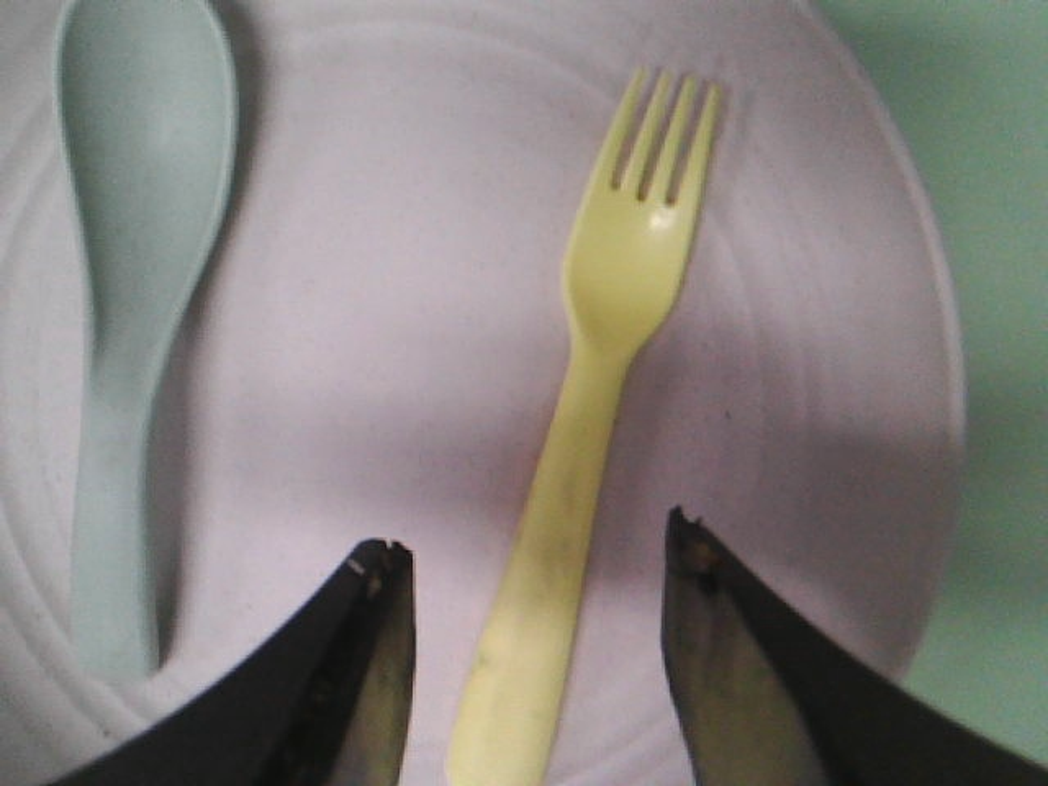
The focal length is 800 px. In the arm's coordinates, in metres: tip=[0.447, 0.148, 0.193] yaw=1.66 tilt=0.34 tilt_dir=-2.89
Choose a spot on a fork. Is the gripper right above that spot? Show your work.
Fork: pixel (585, 428)
Where the gripper would land: (551, 515)
Gap right in the image ≈ 0.008 m
Gap up in the image ≈ 0.019 m
Image right, in the arm's axes = (cos(yaw), sin(yaw)) = (cos(1.66), sin(1.66)) = (-0.089, 0.996)
Image up, in the arm's axes = (-sin(yaw), cos(yaw)) = (-0.996, -0.089)
Move = gap right · image right + gap up · image up = 0.008 · (-0.089, 0.996) + 0.019 · (-0.996, -0.089) = (-0.020, 0.006) m
Goal = tip + move = (0.447, 0.148) + (-0.020, 0.006) = (0.427, 0.154) m
Distance to move = √((-0.020)² + 0.006²) = 0.021 m
Lined up (within 0.02 m)? 0.021 ≥ 0.02, so no
